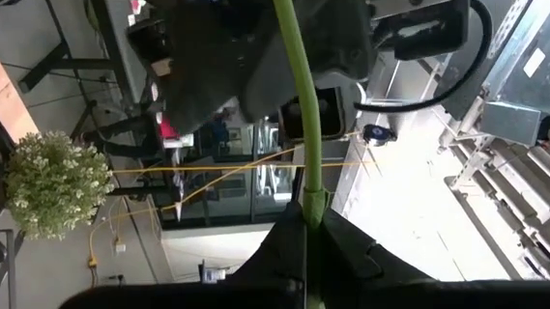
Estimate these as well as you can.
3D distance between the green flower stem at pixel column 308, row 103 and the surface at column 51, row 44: 290.9cm.
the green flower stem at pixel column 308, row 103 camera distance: 8.8cm.
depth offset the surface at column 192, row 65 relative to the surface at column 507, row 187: -175.1cm.
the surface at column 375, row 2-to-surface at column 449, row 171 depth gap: 232.7cm.
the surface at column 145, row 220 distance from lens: 437.3cm.
